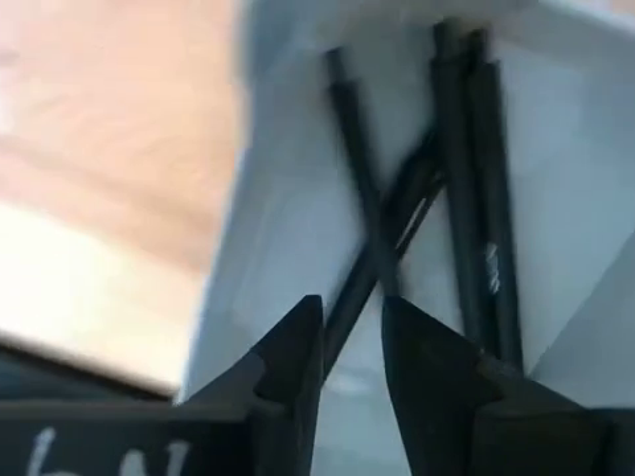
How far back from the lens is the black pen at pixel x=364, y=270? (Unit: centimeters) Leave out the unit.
15.3
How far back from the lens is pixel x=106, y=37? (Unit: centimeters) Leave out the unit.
13.1
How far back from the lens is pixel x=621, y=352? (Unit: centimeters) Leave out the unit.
13.8
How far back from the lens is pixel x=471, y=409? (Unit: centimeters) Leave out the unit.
6.3
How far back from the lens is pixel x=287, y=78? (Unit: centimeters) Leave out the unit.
13.2
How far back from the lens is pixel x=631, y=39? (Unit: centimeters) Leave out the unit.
11.8
